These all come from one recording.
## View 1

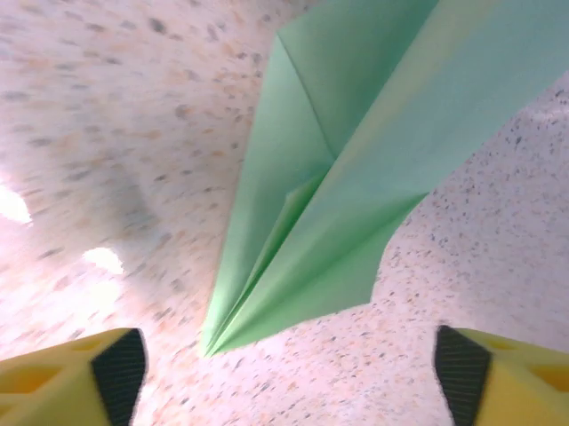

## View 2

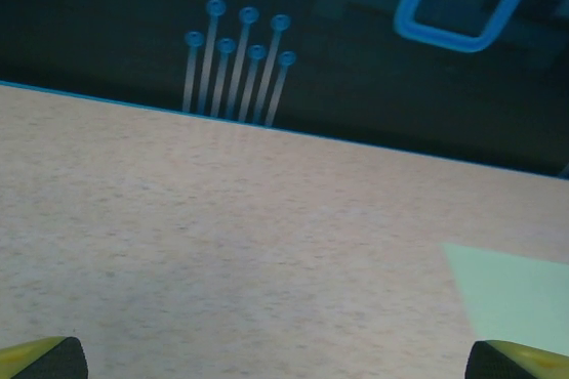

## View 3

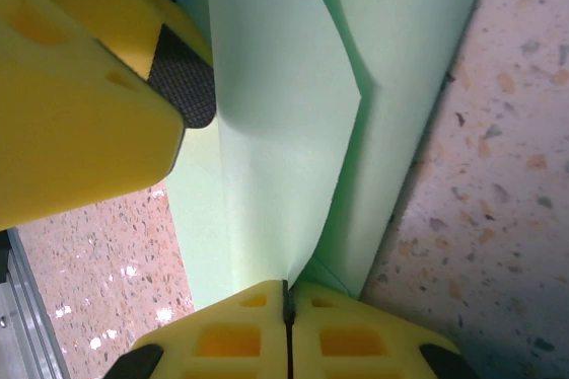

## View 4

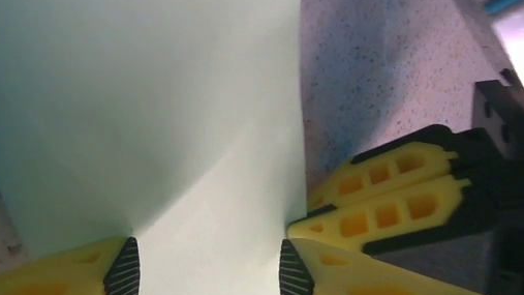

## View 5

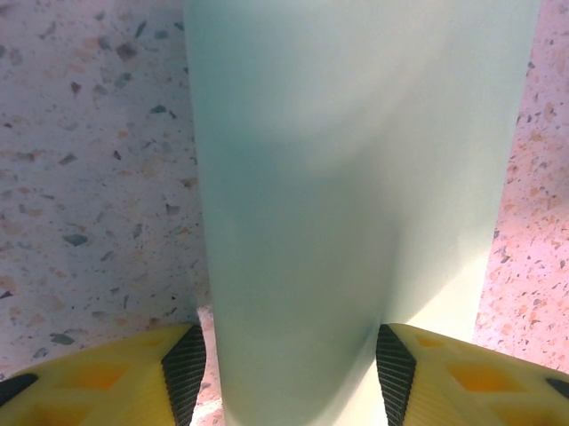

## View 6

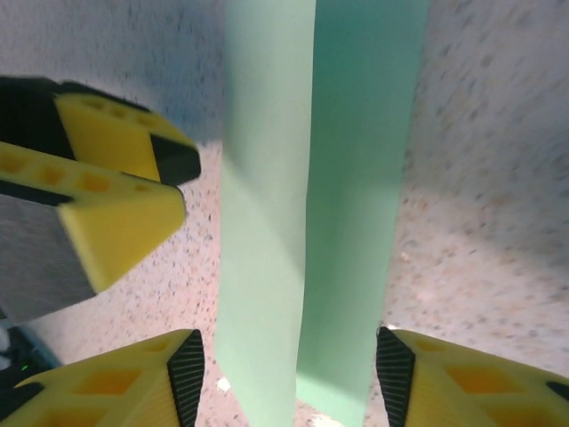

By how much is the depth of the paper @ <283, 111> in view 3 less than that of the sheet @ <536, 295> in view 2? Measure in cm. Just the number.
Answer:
33.3
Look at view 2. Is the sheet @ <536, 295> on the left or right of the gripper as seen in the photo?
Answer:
right
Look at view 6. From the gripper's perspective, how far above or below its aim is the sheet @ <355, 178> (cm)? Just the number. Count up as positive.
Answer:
+2.3
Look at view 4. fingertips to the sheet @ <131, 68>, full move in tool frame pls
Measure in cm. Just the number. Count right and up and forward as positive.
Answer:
-2.0, +3.6, +2.7
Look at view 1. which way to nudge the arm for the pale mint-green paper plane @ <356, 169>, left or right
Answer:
right
